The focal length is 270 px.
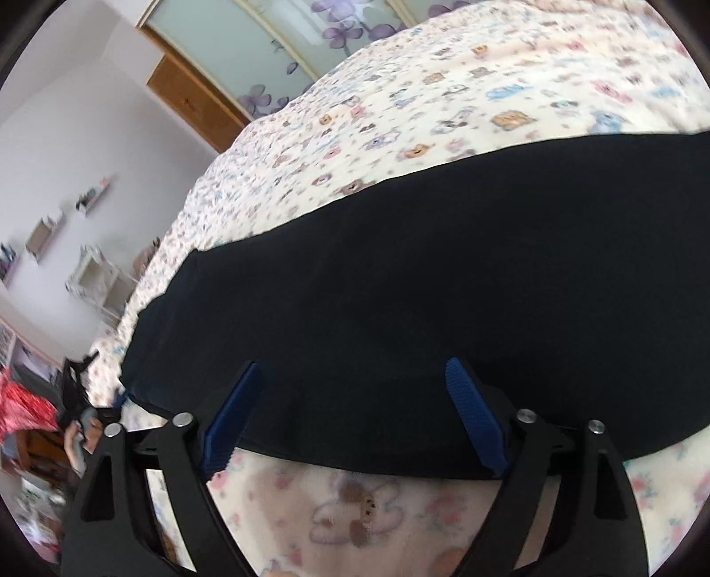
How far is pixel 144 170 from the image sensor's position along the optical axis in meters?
2.041

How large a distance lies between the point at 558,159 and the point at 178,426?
0.211m

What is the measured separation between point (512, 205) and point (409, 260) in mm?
64

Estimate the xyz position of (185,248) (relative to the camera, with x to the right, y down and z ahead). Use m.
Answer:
(-0.446, -0.108, 0.616)

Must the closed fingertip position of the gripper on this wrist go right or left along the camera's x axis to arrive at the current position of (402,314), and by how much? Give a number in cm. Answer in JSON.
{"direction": "right", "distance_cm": 2.2}

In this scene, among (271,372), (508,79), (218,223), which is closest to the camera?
(271,372)

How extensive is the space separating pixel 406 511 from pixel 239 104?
2.685 m

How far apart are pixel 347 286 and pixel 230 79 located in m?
2.537

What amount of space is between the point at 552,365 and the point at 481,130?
0.604 feet

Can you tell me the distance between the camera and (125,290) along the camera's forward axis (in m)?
1.677

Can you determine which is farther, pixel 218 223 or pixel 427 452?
pixel 218 223

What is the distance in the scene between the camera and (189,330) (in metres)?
0.267

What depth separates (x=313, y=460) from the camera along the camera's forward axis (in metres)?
0.113

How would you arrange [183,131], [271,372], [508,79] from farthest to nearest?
[183,131] → [508,79] → [271,372]

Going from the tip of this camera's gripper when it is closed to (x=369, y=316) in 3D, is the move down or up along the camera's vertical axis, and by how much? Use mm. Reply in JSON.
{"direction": "up", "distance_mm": 22}

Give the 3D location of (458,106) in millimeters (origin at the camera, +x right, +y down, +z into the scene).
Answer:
(103, -182, 214)

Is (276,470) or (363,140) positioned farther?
(363,140)

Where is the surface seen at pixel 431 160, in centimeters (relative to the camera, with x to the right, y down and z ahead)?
(5.9, -10.1, 19.1)

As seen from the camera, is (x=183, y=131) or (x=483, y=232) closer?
(x=483, y=232)

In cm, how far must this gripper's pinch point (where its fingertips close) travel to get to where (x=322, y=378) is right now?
2.4

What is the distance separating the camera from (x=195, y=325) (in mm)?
263

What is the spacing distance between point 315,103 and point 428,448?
945 millimetres

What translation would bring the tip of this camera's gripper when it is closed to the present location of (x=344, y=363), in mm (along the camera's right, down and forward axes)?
(-6, 2, 10)

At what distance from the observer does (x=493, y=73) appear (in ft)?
0.708

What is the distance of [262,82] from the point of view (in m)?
1.687

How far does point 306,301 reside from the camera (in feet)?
0.588

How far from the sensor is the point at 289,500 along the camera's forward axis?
10.3 cm
